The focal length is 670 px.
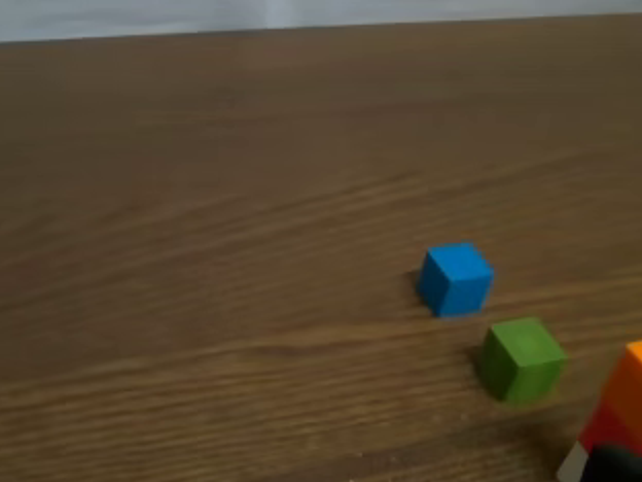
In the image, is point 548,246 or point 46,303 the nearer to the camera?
point 46,303

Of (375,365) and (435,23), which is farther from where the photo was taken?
(435,23)

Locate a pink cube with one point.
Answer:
(632, 441)

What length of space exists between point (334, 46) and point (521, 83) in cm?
17.3

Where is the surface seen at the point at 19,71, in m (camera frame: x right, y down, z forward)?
(-0.246, -0.139, 0.518)

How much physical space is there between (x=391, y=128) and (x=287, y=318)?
22.9 centimetres

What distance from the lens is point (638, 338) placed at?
37.3cm

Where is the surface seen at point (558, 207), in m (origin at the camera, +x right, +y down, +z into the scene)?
(0.158, -0.023, 0.467)

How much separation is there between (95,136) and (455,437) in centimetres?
31.1

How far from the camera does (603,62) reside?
68.9 centimetres

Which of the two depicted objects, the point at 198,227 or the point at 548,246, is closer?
the point at 198,227

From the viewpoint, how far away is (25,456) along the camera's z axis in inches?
10.18

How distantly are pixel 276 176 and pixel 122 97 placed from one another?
0.504ft

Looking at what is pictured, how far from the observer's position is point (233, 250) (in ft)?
1.252

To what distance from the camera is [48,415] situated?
27.6 cm

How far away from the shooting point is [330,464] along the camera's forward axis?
0.281 m

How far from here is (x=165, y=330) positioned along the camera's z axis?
325 millimetres

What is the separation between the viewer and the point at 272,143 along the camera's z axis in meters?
0.482
